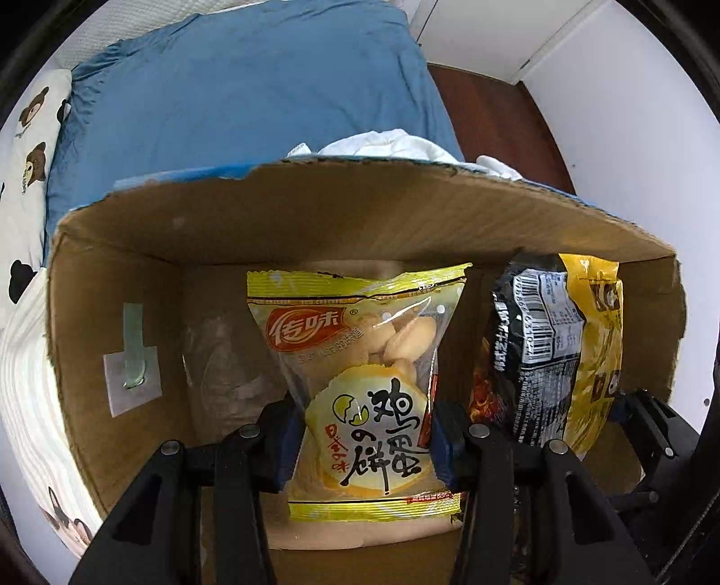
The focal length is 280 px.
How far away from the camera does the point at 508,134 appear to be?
1.085 metres

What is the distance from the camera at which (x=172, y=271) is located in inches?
5.29

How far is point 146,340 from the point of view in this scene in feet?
0.358

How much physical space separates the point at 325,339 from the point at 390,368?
0.025 meters

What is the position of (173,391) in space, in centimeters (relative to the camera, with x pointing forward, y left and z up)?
(13.1, 11.0, -5.1)

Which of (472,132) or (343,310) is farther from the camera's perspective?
(472,132)

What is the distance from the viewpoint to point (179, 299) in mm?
143

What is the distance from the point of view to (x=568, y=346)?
0.331 feet

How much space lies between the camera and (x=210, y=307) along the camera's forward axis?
0.149m

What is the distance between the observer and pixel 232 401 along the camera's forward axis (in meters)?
0.153

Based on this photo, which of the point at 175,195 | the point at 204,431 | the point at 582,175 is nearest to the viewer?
the point at 175,195

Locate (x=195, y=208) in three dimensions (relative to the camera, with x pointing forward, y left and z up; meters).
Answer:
(0.076, 0.055, 0.032)

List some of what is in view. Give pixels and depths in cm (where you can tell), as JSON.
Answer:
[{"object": "open cardboard box", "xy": [315, 212], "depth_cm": 9.2}, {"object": "noodle packet", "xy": [558, 342], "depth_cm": 10.2}, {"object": "blue blanket", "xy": [252, 99]}, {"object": "bear-print pillow", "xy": [32, 149]}]

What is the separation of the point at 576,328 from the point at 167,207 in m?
0.177

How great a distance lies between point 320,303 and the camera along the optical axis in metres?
0.097

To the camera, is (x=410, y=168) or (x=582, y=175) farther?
(x=582, y=175)

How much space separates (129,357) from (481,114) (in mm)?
1548

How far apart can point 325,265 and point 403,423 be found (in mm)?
103
